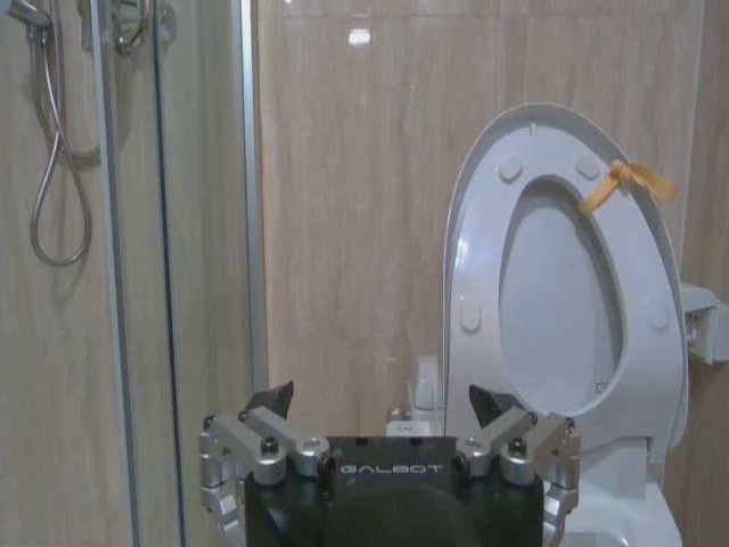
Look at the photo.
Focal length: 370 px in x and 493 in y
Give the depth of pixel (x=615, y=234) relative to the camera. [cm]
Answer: Approximately 61.7 cm.
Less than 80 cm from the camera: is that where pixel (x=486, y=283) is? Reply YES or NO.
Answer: YES.
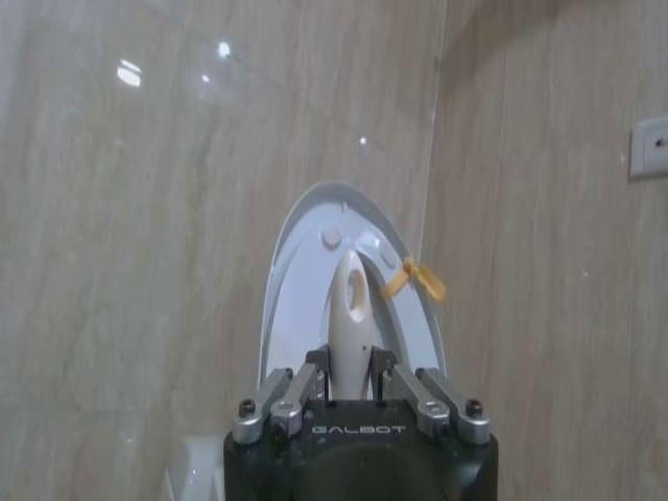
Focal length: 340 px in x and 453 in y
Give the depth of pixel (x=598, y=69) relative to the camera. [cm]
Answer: Approximately 79.5 cm.
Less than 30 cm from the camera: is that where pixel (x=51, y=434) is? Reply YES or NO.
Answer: NO.
